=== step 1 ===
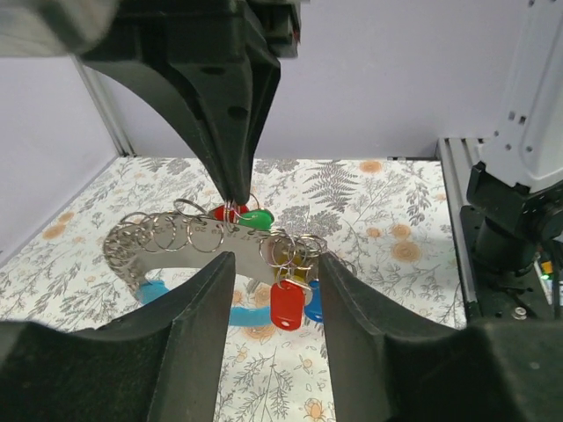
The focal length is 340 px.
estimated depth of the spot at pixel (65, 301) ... 490 mm.
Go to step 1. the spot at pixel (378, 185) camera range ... 594 mm.
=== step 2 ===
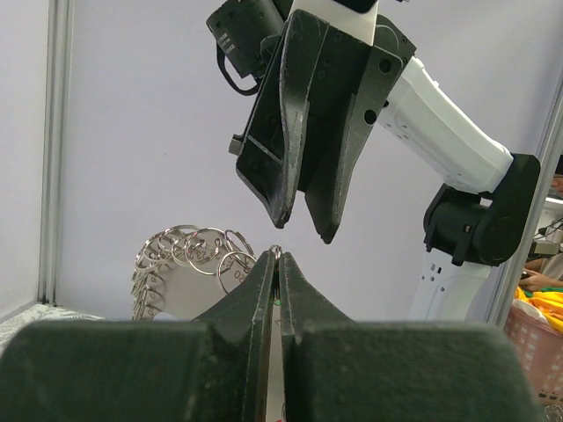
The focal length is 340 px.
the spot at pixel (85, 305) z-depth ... 842 mm.
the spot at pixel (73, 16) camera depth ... 721 mm.
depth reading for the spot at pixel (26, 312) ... 735 mm.
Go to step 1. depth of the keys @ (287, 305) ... 219 mm.
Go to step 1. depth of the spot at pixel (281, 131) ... 743 mm.
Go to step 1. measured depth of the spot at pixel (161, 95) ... 124 mm.
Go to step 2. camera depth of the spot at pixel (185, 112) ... 741 mm.
